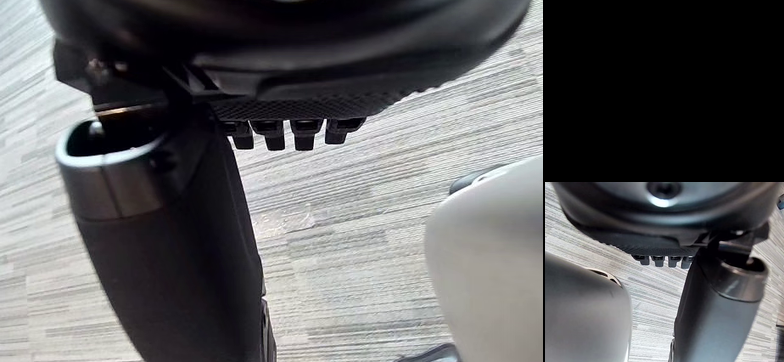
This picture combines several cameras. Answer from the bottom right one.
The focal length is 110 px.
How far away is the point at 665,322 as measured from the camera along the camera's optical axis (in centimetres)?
61.1

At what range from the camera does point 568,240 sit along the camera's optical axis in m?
0.45

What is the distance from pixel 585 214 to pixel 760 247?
135.4cm

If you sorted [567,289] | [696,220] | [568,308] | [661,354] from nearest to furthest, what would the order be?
[696,220]
[567,289]
[568,308]
[661,354]

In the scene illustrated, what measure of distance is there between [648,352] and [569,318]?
1.737 ft

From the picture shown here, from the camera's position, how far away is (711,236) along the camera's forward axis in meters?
0.04

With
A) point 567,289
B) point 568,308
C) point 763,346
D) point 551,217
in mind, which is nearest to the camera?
point 567,289

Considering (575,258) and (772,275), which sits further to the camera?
(772,275)

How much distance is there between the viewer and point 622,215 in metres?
0.04

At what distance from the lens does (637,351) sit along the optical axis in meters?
0.54

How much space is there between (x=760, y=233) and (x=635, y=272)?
21.64 inches

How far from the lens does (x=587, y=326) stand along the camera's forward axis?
12.7 centimetres

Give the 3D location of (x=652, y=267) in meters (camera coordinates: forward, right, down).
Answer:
(0.595, -0.089, -0.058)

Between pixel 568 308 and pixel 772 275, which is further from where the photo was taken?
pixel 772 275

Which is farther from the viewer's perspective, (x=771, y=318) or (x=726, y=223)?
(x=771, y=318)

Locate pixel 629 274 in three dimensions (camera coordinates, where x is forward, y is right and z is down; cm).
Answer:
(54.4, -19.3, -1.8)

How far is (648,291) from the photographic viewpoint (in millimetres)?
579

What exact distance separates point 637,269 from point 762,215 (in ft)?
1.82

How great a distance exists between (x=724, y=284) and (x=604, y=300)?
0.519ft

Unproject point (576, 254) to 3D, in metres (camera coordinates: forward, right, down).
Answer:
(0.460, -0.387, -0.098)

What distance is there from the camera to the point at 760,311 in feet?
3.21

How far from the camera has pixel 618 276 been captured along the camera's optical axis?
52.2 centimetres
